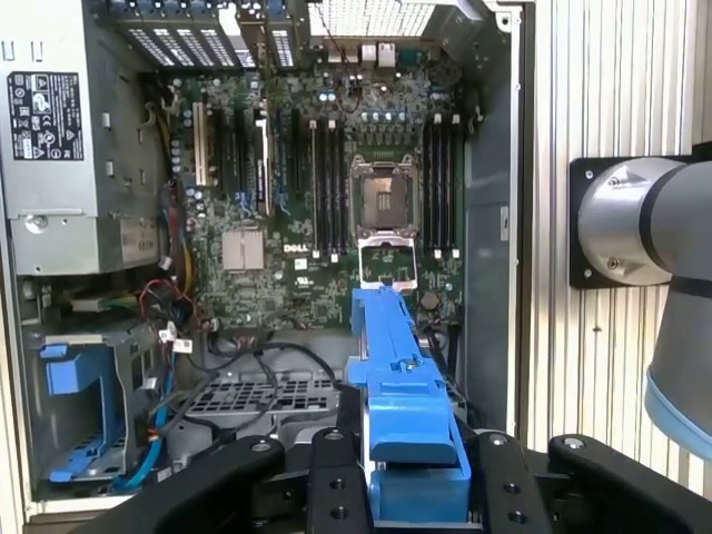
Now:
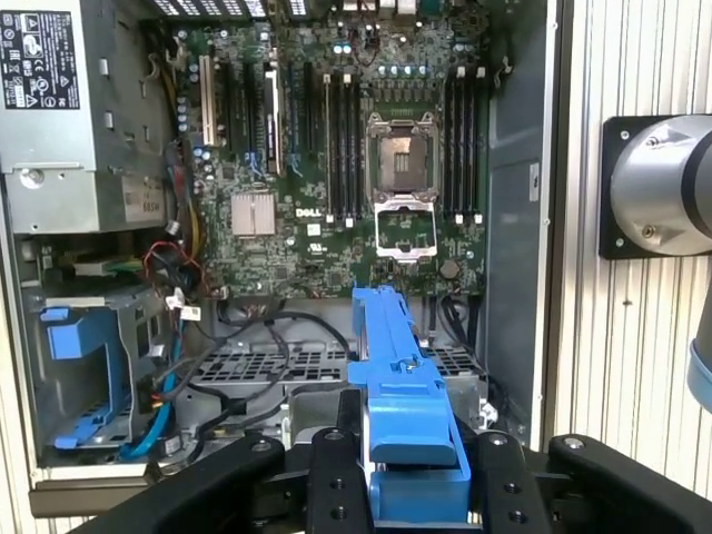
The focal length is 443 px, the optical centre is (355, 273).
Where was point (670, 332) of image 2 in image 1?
[638, 356]
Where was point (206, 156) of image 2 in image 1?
[198, 195]
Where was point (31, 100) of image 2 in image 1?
[38, 152]
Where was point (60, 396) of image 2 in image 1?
[55, 430]
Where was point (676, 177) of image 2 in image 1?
[635, 215]
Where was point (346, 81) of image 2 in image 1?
[331, 126]
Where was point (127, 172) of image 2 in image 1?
[125, 216]
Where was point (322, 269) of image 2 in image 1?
[308, 302]
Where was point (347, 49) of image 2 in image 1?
[332, 97]
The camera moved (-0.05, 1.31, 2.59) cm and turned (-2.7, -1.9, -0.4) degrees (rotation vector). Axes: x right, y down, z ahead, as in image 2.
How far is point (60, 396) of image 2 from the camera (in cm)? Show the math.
In image 1: (55, 430)
Lens distortion: small
Corrected for the turn = (55, 430) rotated by (2.7, 1.9, 0.4) degrees = (79, 402)
Disparity in x = 79 − 60 = 19 px
Pixels from centre = 79 − 355 = -276 px
Depth = (focal length × move right − pixels from centre × move ahead) / disparity = (443 × (-0.05) − (-276) × 2.59) / 19 = (-22.15 − (-714.84)) / 19 = 692.69 / 19 = 36.5 cm
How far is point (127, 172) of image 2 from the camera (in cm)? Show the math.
In image 1: (125, 216)
Lens distortion: small
Corrected for the turn = (125, 216) rotated by (2.7, 1.9, 0.4) degrees = (142, 194)
Disparity in y = 194 − 172 = 22 px
Pixels from centre = 194 − 273 = -79 px
Depth = (focal length × move down − pixels from centre × move ahead) / disparity = (443 × 1.31 − (-79) × 2.59) / 22 = (580.33 − (-204.61)) / 22 = 784.94 / 22 = 35.7 cm
